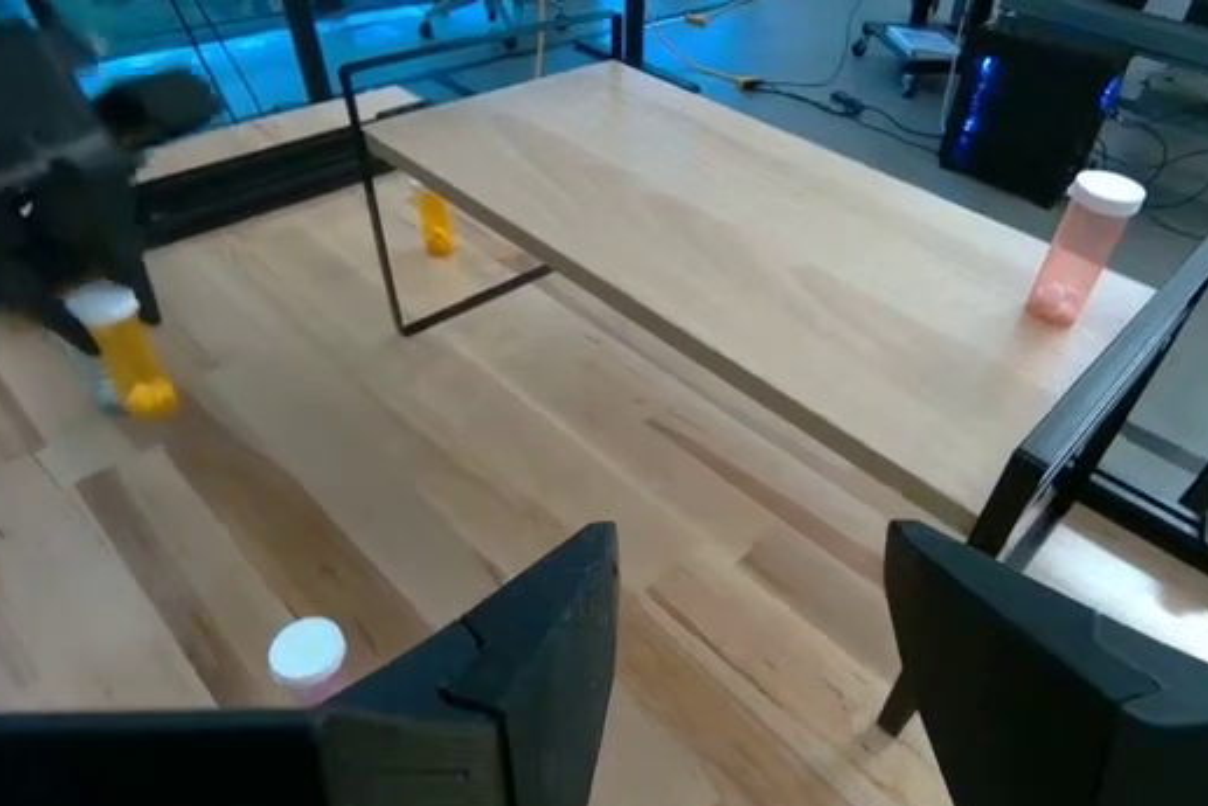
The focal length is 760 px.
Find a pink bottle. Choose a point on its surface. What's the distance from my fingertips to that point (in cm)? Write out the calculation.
Where the fingertips would meet: pixel (767, 549), depth ≈ 10.9 cm
Pink bottle: pixel (1106, 195), depth ≈ 29.7 cm
Forward = object depth - fingertip depth = 29.7 - 10.9 = 18.8 cm
Right of the fingertips ≈ 15.3 cm
Down from the fingertips ≈ -10.7 cm
Total distance = sqrt(forward^2 + right^2 + down^2) = sqrt(18.8^2 + 15.3^2 + (-10.7)^2) = 26.5 cm
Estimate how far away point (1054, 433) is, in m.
0.235
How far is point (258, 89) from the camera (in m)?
2.845
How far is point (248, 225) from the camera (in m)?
0.626
